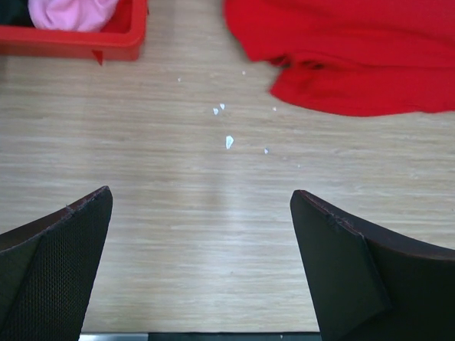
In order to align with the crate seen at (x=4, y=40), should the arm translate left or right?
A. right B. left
B. left
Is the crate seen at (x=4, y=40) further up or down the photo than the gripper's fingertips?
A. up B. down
A. up
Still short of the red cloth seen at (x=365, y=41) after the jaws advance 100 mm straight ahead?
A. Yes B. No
A. Yes
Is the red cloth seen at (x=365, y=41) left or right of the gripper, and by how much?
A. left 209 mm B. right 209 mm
B. right 209 mm
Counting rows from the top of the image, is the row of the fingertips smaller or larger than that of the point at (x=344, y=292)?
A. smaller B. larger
A. smaller
